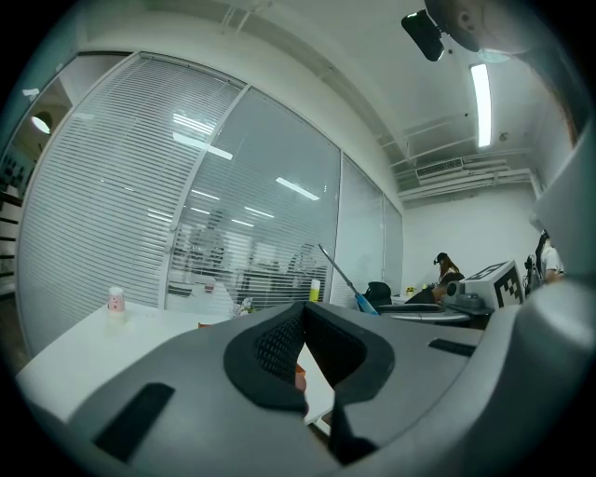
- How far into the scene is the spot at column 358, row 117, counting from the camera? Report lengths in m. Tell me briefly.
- It's roughly 1.768 m from the lens.
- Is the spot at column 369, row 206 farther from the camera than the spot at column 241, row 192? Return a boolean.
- true
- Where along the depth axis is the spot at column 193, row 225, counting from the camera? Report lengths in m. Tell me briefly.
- It's 0.565 m away.
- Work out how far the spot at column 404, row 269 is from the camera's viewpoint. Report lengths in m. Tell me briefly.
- I'd say 2.390 m.
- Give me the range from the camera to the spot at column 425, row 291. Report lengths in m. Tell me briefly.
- Roughly 0.808 m from the viewpoint.
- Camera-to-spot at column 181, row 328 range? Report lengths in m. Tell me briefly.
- Looks like 0.369 m.
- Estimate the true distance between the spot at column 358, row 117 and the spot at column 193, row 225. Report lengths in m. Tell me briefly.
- I get 2.656 m.
